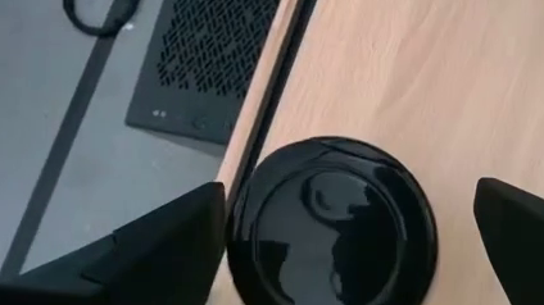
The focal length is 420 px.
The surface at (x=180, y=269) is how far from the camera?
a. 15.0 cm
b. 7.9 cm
b.
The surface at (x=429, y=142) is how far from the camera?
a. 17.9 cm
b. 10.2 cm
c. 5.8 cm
a.
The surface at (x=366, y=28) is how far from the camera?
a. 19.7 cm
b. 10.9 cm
a.
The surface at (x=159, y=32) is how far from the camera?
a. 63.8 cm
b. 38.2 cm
a.
